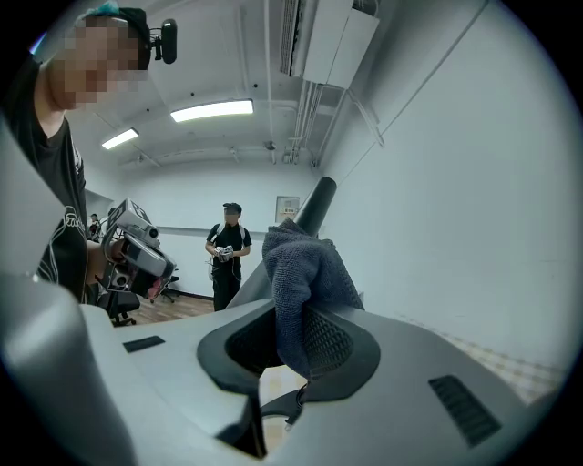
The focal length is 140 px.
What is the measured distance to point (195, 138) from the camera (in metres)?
2.28

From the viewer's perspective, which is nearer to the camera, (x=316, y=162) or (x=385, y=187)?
(x=385, y=187)

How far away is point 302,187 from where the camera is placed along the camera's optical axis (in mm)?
2840

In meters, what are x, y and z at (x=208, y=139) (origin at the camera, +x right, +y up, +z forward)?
(-1.734, 1.928, 2.348)

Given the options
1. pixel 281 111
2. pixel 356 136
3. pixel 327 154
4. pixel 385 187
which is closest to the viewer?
pixel 385 187

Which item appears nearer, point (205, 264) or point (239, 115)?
point (239, 115)

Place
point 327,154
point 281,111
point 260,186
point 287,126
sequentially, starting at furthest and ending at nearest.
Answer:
point 260,186 > point 327,154 > point 287,126 > point 281,111

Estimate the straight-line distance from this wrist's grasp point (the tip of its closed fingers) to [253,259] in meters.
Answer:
2.71

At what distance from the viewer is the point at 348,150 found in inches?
63.30

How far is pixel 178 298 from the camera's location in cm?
227.3

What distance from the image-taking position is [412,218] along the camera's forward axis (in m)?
0.71

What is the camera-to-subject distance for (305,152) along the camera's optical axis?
2.63m

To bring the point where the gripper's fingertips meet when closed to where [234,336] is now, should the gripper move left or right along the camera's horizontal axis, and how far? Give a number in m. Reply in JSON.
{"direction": "left", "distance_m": 0.023}

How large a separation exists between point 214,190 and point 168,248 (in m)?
1.74

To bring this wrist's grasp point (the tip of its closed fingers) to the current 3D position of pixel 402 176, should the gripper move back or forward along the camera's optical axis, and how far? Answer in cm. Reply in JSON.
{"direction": "forward", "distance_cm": 67.9}

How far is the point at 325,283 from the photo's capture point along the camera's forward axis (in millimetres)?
104

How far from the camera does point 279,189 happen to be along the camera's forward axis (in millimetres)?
2804

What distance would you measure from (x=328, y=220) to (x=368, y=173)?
1194 mm

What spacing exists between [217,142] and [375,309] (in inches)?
142.15

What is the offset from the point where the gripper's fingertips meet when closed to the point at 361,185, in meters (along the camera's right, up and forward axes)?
(0.781, 0.546, 1.252)

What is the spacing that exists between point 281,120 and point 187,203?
8.521 feet

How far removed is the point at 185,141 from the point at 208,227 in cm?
204.6

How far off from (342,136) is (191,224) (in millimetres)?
3297

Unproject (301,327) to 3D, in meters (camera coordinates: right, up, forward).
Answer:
(0.009, -0.076, 0.095)

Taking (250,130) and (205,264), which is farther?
(205,264)

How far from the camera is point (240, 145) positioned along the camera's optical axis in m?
2.38

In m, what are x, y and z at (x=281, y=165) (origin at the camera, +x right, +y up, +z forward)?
(-0.199, 1.452, 2.881)
